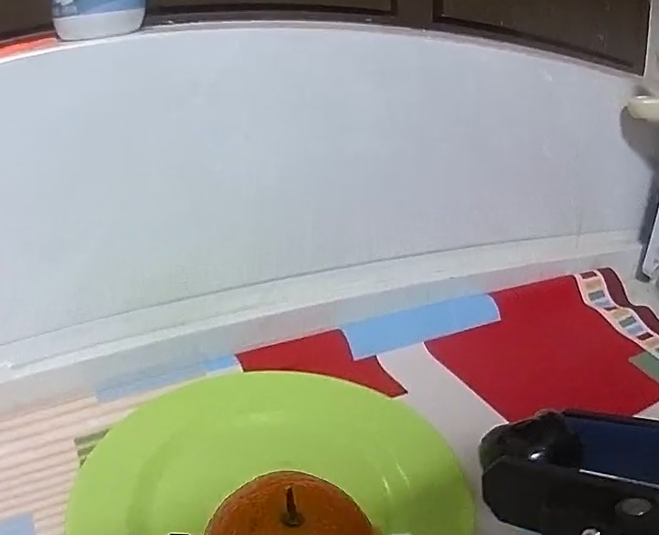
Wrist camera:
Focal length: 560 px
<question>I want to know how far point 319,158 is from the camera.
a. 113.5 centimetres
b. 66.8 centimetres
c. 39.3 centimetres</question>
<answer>c. 39.3 centimetres</answer>
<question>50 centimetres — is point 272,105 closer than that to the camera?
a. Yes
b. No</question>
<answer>a. Yes</answer>
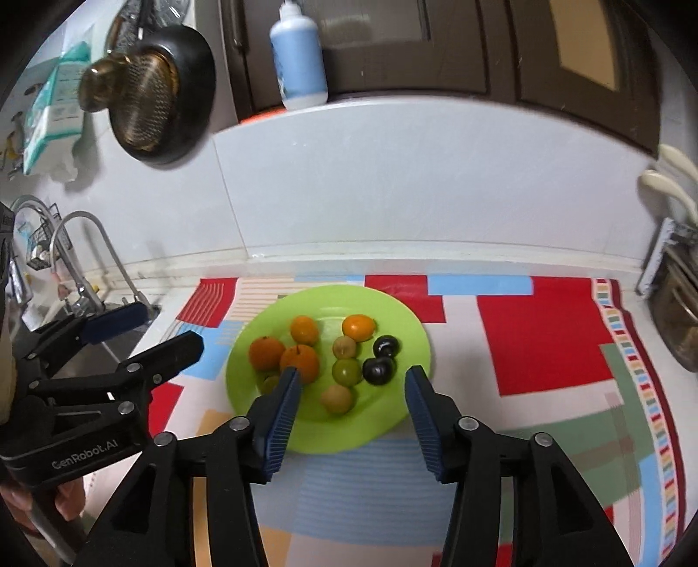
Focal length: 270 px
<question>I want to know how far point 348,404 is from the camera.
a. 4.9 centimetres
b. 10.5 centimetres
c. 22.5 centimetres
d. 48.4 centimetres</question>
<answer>c. 22.5 centimetres</answer>
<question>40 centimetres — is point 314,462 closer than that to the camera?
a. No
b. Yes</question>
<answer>b. Yes</answer>
